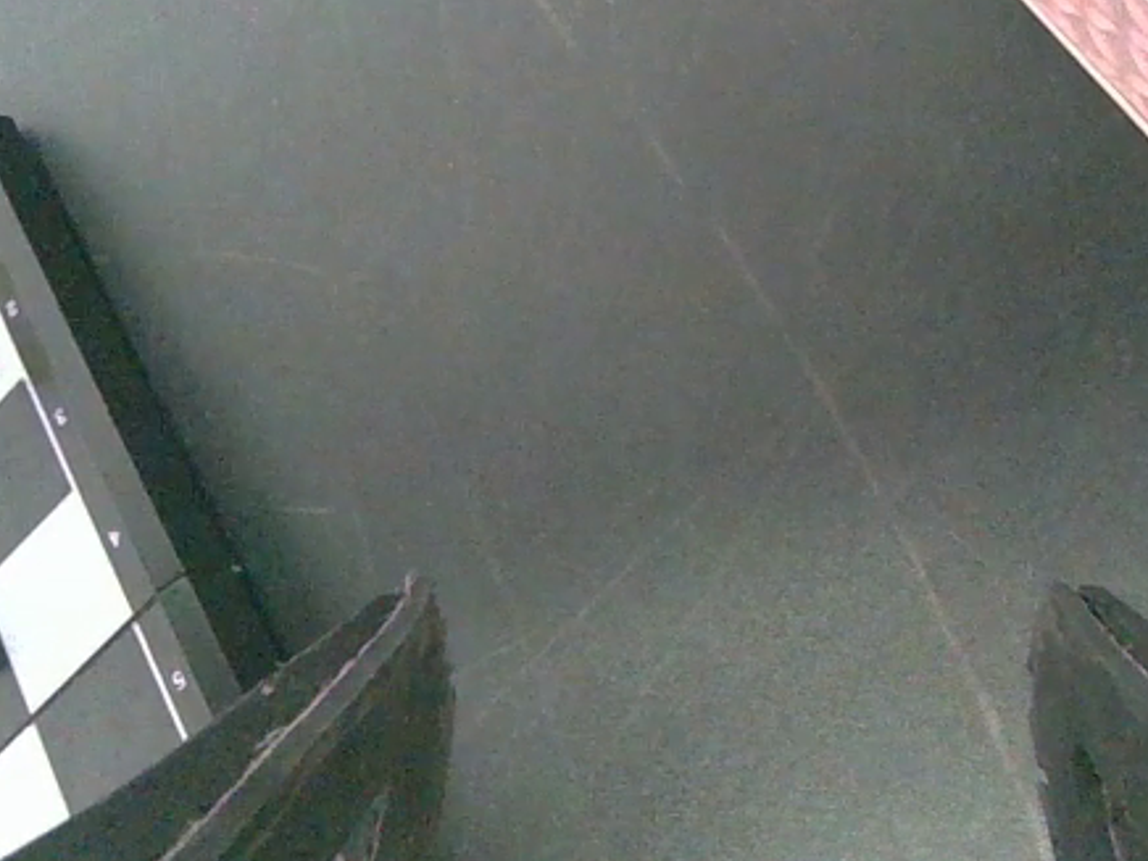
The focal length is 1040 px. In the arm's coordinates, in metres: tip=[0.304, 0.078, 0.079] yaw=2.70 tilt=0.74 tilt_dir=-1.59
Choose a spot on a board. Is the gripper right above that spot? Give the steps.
Board: at (51, 535)
Where the gripper would land: (900, 589)
Error right in the picture: about -0.173 m
Error up in the picture: about 0.007 m
Picture right, in the arm's axes = (cos(yaw), sin(yaw)) = (cos(2.70), sin(2.70)) = (-0.904, 0.427)
Picture up, in the arm's axes = (-sin(yaw), cos(yaw)) = (-0.427, -0.904)
Move = error right * picture right + error up * picture up = -0.173 * (-0.904, 0.427) + 0.007 * (-0.427, -0.904) = (0.153, -0.080) m
Target = tip + move = (0.304, 0.078) + (0.153, -0.080) = (0.457, -0.002) m
Length of the move = sqrt(0.153^2 + (-0.080)^2) = 0.173 m
Lined up (within 0.02 m)? 0.173 >= 0.02, so no
